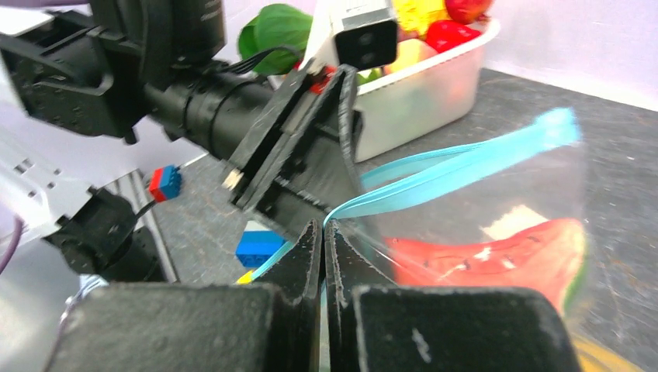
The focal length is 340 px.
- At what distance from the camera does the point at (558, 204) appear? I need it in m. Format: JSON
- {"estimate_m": 0.416}
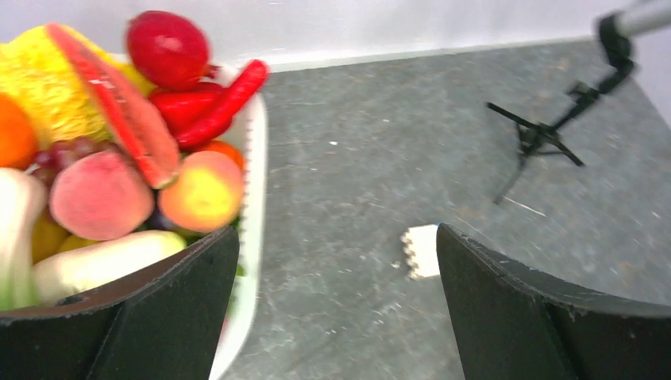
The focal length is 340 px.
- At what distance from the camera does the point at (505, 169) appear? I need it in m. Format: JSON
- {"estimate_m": 0.548}
